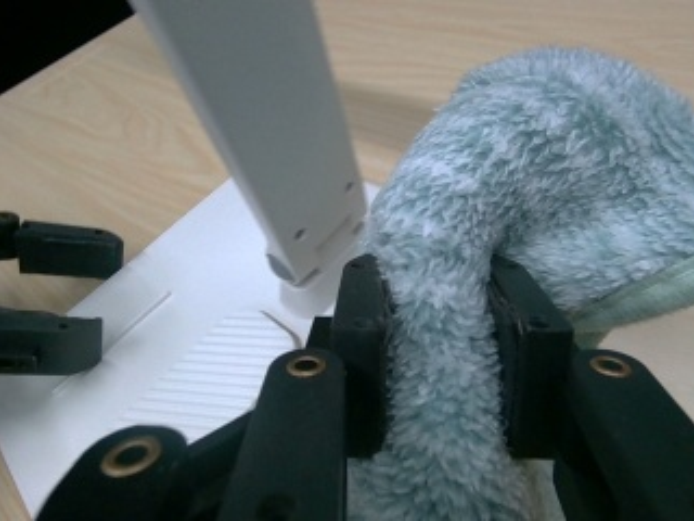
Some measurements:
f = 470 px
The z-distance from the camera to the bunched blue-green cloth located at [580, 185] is 89 mm.
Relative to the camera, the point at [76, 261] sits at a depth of 223 mm.
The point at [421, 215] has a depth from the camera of 89 mm.
